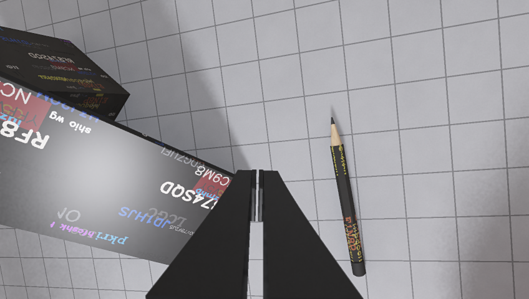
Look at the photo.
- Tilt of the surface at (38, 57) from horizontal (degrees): 90
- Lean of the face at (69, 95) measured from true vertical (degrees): 0
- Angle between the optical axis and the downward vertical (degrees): 18
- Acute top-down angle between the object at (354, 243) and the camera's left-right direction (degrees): 79
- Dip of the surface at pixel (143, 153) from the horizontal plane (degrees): 42
